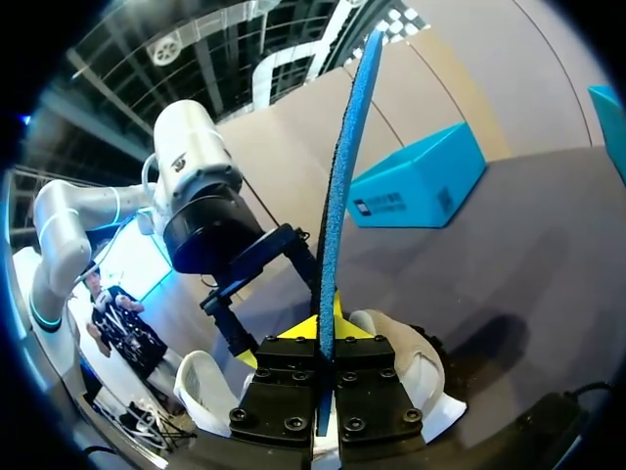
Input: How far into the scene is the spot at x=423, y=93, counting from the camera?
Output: 1483 millimetres
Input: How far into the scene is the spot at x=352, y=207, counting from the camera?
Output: 628 millimetres
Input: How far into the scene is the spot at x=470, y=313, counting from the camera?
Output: 177 millimetres
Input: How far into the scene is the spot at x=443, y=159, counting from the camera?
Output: 348 millimetres
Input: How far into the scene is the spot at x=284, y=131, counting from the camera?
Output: 1638 millimetres
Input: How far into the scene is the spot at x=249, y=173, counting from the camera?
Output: 1482 millimetres
